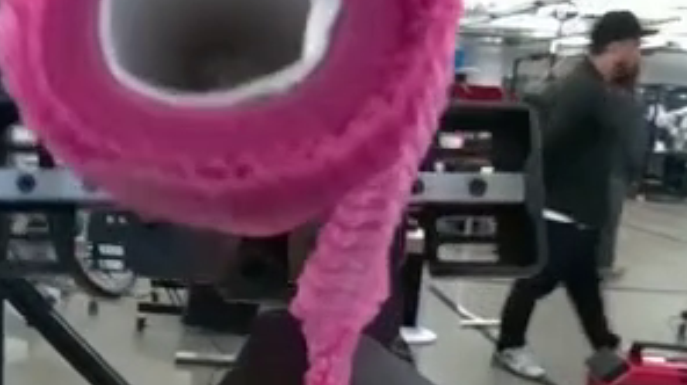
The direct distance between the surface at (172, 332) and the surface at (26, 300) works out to 3073 mm.
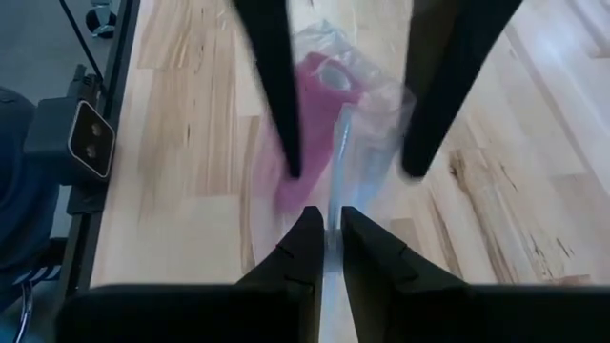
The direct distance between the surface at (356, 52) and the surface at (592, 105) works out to 250 mm.
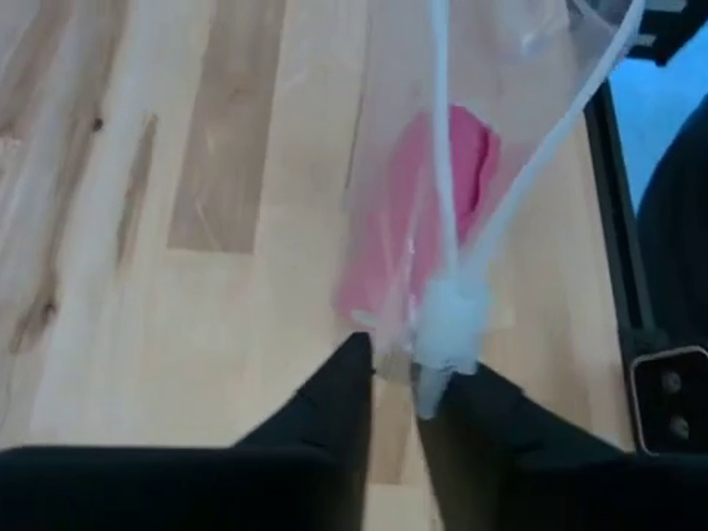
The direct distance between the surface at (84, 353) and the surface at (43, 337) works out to 21 mm.
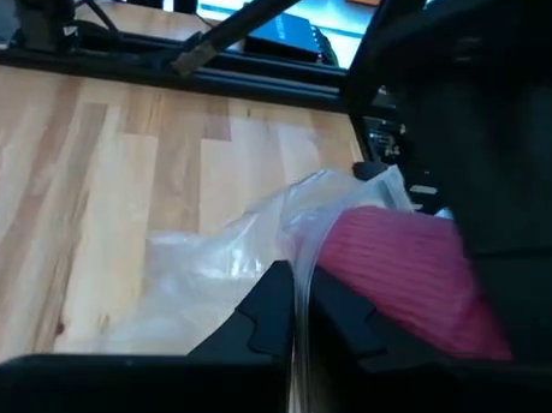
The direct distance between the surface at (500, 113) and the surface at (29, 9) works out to 441 mm.
